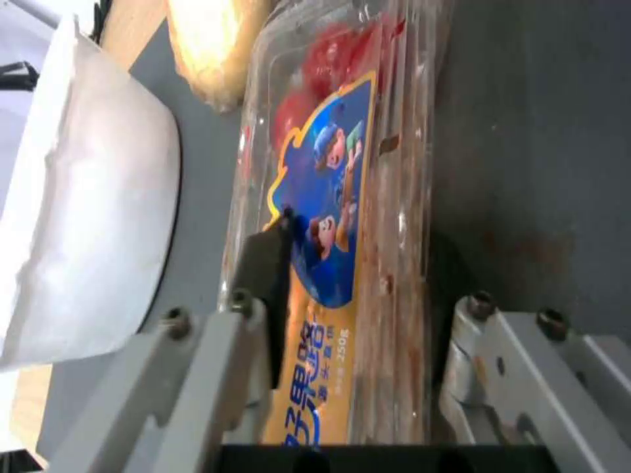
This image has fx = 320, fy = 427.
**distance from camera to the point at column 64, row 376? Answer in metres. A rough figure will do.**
Maybe 0.38 metres.

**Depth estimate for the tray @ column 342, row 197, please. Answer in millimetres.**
120 millimetres or so.

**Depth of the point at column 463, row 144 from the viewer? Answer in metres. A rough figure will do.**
It's 0.12 metres away.

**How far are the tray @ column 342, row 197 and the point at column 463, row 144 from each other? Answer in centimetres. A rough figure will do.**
It comes to 5 centimetres.

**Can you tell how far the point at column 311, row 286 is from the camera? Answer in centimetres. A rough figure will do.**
The camera is 13 centimetres from the point at column 311, row 286.

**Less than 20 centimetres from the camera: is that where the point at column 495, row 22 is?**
yes

